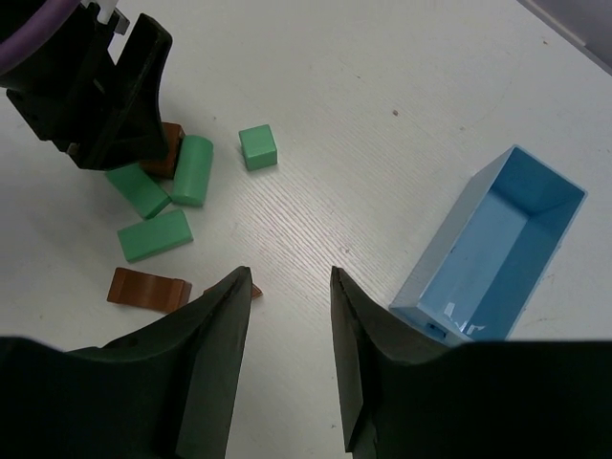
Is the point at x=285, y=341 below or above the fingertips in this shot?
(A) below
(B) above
A
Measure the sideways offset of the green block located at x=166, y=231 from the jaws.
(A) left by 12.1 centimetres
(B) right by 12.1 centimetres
A
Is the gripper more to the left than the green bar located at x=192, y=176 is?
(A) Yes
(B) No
B
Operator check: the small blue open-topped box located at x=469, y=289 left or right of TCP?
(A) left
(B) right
B
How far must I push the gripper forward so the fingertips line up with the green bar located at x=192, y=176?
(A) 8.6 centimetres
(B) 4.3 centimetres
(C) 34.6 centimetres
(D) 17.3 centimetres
D
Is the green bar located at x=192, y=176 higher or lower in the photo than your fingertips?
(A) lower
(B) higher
B
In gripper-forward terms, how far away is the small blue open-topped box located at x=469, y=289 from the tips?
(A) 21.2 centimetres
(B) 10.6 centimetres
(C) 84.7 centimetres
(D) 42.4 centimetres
B
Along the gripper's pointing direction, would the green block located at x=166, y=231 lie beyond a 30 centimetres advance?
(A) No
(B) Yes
A
